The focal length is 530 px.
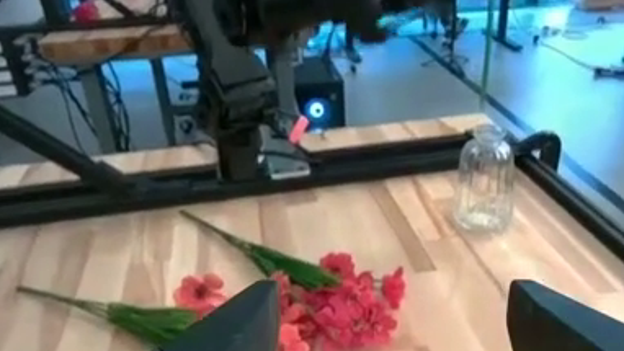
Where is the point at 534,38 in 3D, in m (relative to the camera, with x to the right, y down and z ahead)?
(1.948, -1.193, 4.549)

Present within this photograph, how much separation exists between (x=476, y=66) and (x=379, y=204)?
11.743 ft

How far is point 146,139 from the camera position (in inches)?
107.18

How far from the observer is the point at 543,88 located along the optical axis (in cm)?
356.3

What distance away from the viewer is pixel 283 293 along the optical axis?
45.2cm

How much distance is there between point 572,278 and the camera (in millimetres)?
491

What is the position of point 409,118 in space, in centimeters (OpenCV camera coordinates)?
(57.5, -33.1, 309.5)

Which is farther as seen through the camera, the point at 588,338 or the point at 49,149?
the point at 49,149

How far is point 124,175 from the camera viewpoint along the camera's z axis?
0.673 metres

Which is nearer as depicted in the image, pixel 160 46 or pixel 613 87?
pixel 160 46

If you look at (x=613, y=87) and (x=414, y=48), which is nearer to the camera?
(x=613, y=87)

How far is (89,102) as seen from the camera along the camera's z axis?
1723 millimetres

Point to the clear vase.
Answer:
(484, 182)

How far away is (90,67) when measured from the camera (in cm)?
171.3

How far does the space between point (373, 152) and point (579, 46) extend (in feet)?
13.751

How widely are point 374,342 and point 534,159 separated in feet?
1.344

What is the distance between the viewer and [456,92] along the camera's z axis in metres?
3.440

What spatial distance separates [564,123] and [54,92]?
8.562 feet
